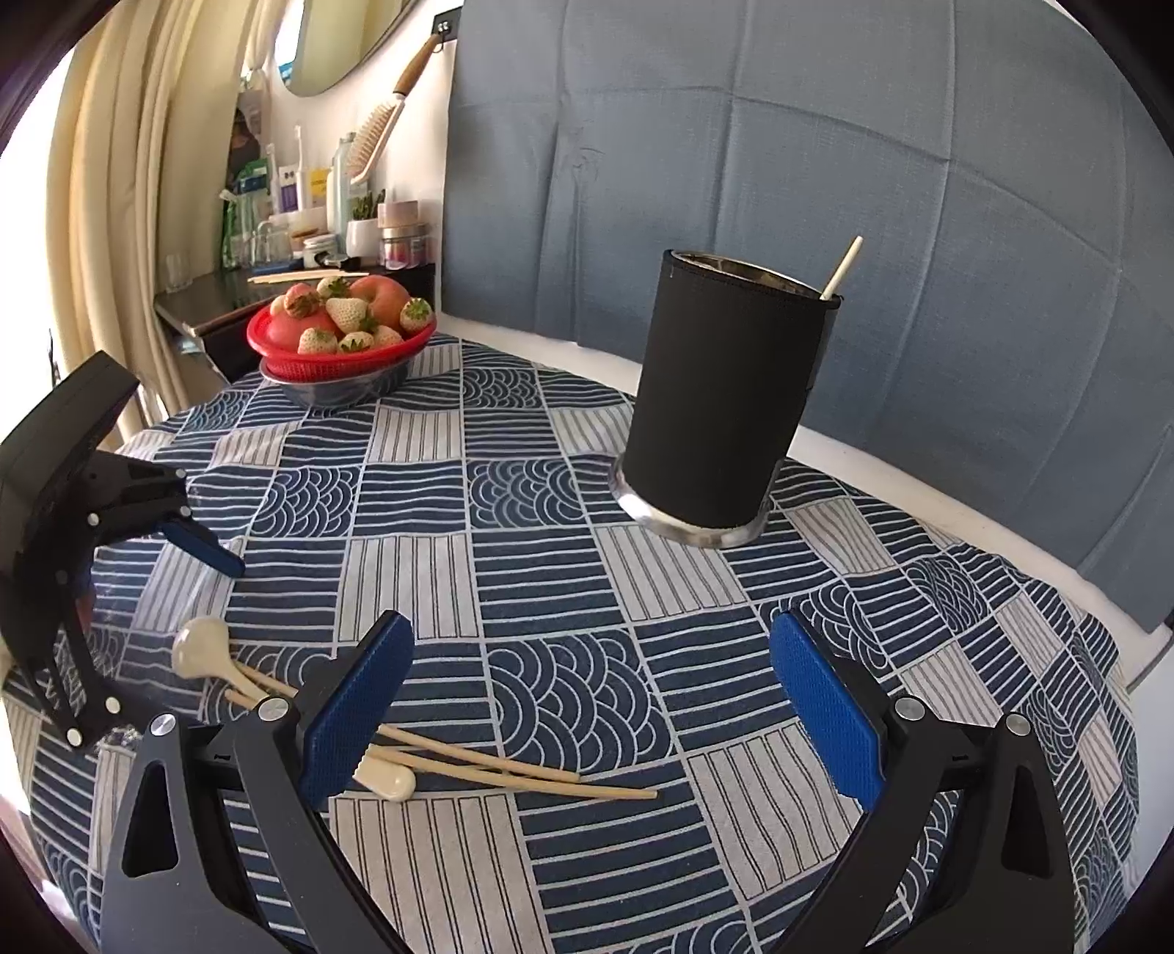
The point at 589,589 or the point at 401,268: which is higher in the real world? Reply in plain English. The one that's higher is the point at 401,268.
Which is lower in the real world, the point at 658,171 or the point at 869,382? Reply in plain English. Of the point at 658,171 and the point at 869,382, the point at 869,382 is lower.
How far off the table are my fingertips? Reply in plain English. To bring its tips level with the table, the hand must descend 7.9 cm.
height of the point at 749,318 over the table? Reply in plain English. The point at 749,318 is 14.0 cm above the table.
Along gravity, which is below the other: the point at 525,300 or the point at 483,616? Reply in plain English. Of the point at 525,300 and the point at 483,616, the point at 483,616 is lower.
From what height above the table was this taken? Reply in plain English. The camera is 18.6 cm above the table.
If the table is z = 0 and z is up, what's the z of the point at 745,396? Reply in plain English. The point at 745,396 is 9.8 cm above the table.
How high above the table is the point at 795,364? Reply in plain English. The point at 795,364 is 12.1 cm above the table.
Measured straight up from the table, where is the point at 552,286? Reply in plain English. The point at 552,286 is 6.7 cm above the table.
